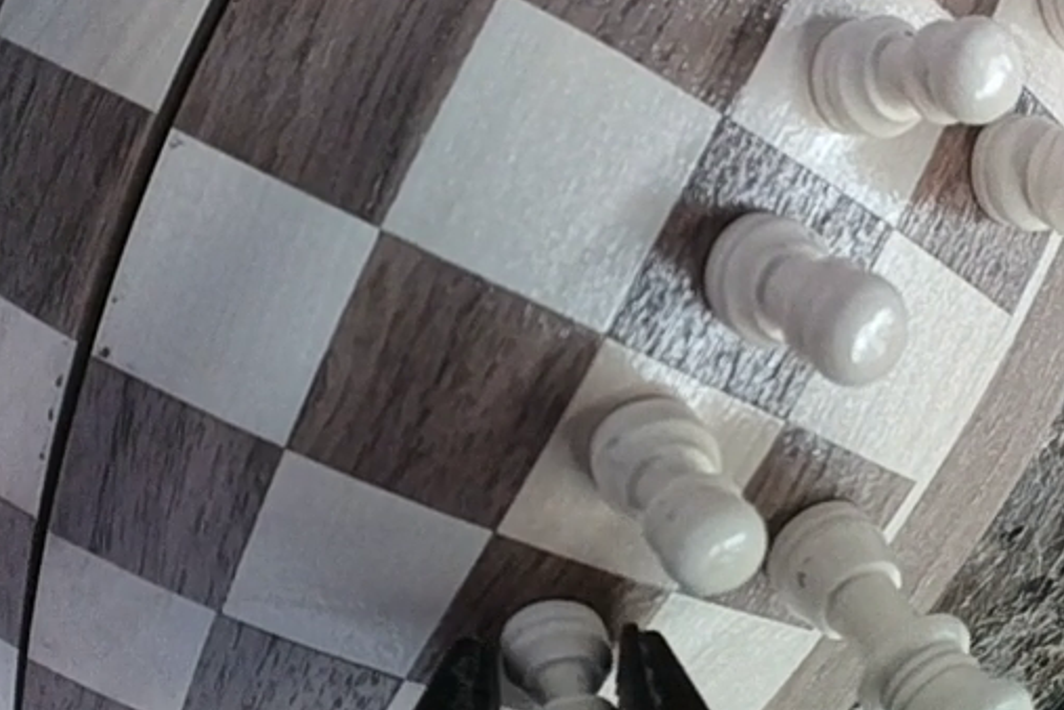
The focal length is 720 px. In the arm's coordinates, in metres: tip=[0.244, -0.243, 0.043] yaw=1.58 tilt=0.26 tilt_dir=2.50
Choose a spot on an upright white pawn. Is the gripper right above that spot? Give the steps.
Upright white pawn: at (557, 669)
Spot straight below the gripper: (559, 663)
Gap right in the picture ≈ -0.001 m
Gap up in the picture ≈ 0.004 m
Picture right, in the arm's axes = (cos(yaw), sin(yaw)) = (cos(1.58), sin(1.58)) = (-0.009, 1.000)
Picture up, in the arm's axes = (-sin(yaw), cos(yaw)) = (-1.000, -0.009)
Move = gap right * picture right + gap up * picture up = -0.001 * (-0.009, 1.000) + 0.004 * (-1.000, -0.009) = (-0.004, -0.001) m
Goal = tip + move = (0.244, -0.243) + (-0.004, -0.001) = (0.240, -0.244) m
Distance to move = sqrt((-0.004)^2 + (-0.001)^2) = 0.004 m
Lined up (within 0.02 m)? 0.004 < 0.02, so yes
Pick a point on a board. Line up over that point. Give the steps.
Board: at (519, 154)
Spot straight below the gripper: (559, 663)
Gap right in the picture ≈ -0.003 m
Gap up in the picture ≈ 0.070 m
Picture right, in the arm's axes = (cos(yaw), sin(yaw)) = (cos(1.58), sin(1.58)) = (-0.009, 1.000)
Picture up, in the arm's axes = (-sin(yaw), cos(yaw)) = (-1.000, -0.009)
Move = gap right * picture right + gap up * picture up = -0.003 * (-0.009, 1.000) + 0.070 * (-1.000, -0.009) = (-0.070, -0.004) m
Goal = tip + move = (0.244, -0.243) + (-0.070, -0.004) = (0.174, -0.247) m
Distance to move = sqrt((-0.070)^2 + (-0.004)^2) = 0.070 m
Lined up to begin with (within 0.02 m)? 0.070 >= 0.02, so no
